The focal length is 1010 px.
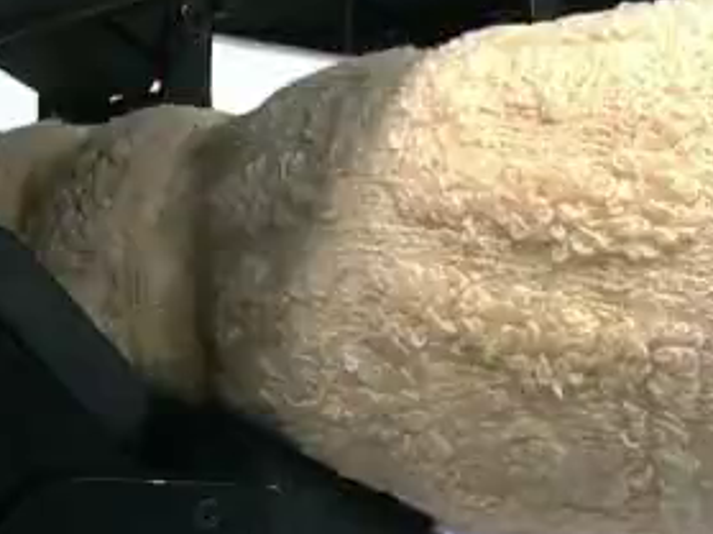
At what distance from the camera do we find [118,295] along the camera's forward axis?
0.099 m

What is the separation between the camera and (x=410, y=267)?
0.294 feet

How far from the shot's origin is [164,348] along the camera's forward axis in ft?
0.324

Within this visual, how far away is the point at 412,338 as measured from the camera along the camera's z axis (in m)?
0.090

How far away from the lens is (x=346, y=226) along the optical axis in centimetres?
9.1
